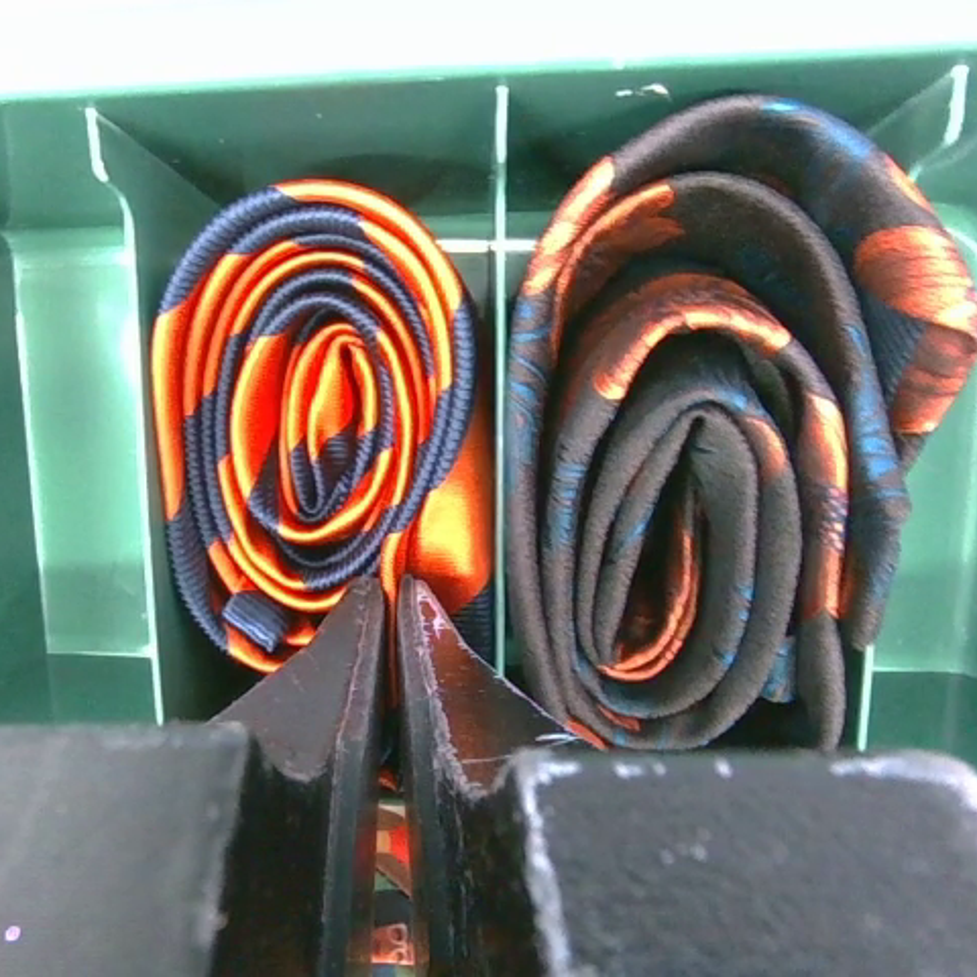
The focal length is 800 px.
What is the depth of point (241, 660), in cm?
15.1
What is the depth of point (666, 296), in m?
0.119
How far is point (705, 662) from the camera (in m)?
0.134
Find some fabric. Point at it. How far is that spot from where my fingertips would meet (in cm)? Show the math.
Where the fingertips would meet: at (389, 597), depth ~ 14.9 cm
Fabric: at (750, 314), depth ~ 10.7 cm
Ahead = object depth - fingertip depth = 10.7 - 14.9 = -4.2 cm
Right of the fingertips ~ 4.9 cm
Down from the fingertips ~ -4.3 cm
Total distance = sqrt(ahead**2 + right**2 + down**2) = sqrt((-4.2)**2 + 4.9**2 + (-4.3)**2) = 7.8 cm
